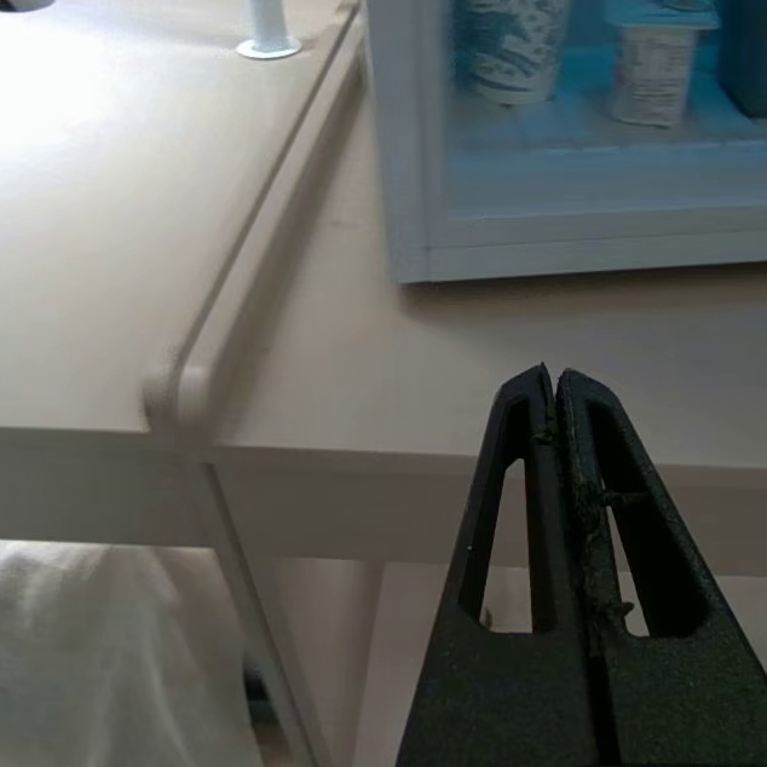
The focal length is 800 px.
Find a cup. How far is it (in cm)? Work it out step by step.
Pixel: (515, 46)
Opposite edges: (467, 52), (560, 52)
Size in pixels = 560 - 467 = 93 px
True size ≈ 5.7 cm
Distance = focal length * true size / size in pixels = 800 * 5.7 / 93 = 49.0 cm
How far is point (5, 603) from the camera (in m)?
0.687
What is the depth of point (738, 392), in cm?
39.8
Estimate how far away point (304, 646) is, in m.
0.561
